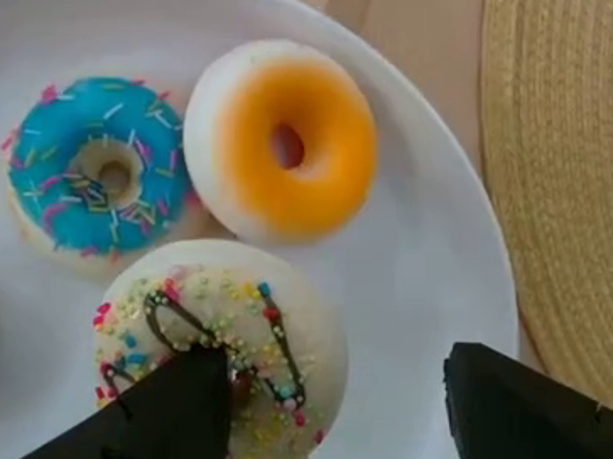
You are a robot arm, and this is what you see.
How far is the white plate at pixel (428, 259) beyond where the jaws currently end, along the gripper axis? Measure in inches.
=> 2.0 inches
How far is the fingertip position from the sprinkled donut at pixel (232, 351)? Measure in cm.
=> 2.7 centimetres
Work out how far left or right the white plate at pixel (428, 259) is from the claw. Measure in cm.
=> 2.8 centimetres right
